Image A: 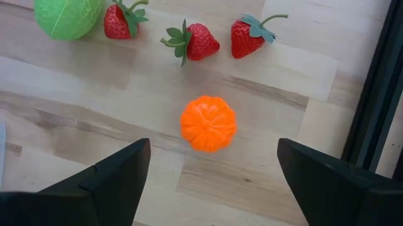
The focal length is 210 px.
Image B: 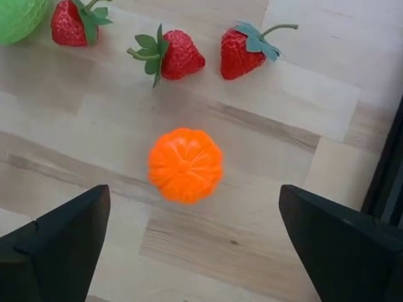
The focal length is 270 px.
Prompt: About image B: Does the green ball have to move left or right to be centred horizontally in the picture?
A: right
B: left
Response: A: right

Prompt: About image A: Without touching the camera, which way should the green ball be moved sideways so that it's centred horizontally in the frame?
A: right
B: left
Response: A: right

